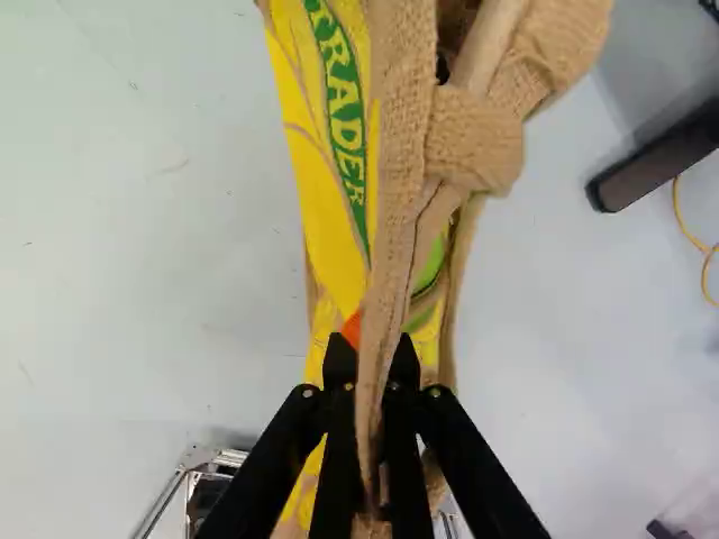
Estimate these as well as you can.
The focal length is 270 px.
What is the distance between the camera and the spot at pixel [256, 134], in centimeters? 43.8 cm
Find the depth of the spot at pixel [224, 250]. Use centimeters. 49.0 cm
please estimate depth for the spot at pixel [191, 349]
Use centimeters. 54.3 cm
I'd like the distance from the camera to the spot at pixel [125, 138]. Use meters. 0.436 m
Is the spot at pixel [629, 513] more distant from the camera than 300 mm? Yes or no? yes
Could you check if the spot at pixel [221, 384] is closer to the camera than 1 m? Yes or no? yes
